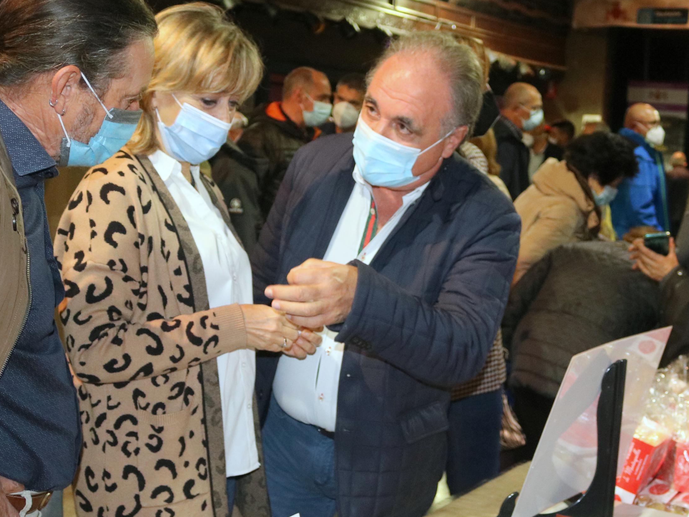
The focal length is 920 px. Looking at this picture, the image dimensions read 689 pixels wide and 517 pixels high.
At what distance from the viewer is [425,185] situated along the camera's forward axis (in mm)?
2162

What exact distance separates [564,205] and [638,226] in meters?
2.35

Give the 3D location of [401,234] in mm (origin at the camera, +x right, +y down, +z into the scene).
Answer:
(130, -54, 2094)

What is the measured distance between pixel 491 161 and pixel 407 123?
9.02ft

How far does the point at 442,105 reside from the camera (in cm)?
212

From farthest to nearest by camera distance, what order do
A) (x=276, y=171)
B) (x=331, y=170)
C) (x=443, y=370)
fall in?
(x=276, y=171) → (x=331, y=170) → (x=443, y=370)

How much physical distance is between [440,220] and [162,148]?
2.10 feet

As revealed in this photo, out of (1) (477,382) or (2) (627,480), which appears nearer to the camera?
(2) (627,480)

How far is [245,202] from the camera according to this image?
189 inches

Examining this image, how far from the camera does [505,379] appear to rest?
11.4 ft

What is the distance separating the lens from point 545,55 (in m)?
14.2

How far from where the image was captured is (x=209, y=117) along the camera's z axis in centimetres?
206

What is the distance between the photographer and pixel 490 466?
3105 millimetres

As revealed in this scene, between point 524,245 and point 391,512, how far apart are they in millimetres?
1988

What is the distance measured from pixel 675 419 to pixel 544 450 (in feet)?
2.61

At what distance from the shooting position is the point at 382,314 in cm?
181

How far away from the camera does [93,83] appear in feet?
4.82

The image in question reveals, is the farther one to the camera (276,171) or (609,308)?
(276,171)

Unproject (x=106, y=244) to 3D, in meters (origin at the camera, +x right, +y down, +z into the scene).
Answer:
(-0.45, -0.02, 1.79)

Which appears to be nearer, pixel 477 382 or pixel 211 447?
pixel 211 447

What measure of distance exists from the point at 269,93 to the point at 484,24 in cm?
423

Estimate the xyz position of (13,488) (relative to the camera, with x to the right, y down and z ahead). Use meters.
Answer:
(-0.49, 0.34, 1.39)

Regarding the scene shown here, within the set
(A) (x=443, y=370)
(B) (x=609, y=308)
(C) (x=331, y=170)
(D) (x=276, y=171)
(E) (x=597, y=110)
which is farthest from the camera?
(E) (x=597, y=110)
